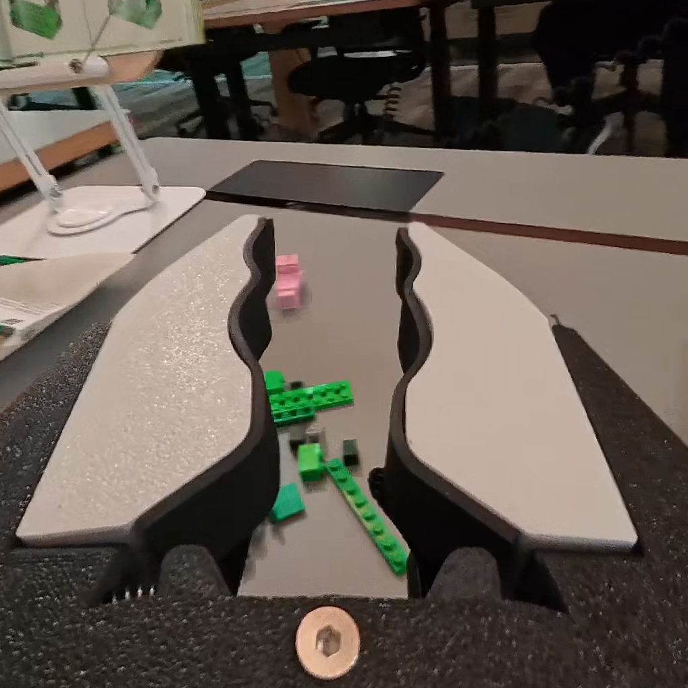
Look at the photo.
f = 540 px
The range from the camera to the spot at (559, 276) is thirty-eight centimetres.
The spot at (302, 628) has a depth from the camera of six centimetres.
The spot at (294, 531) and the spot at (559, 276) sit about twenty-five centimetres from each other.
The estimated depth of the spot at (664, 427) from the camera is eight centimetres.
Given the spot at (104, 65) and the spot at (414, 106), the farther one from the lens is the spot at (414, 106).
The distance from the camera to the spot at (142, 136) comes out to three hundred thirty-one centimetres.
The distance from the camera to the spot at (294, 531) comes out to twenty-six centimetres.
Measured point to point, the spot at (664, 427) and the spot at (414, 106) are three hundred thirty-six centimetres apart.
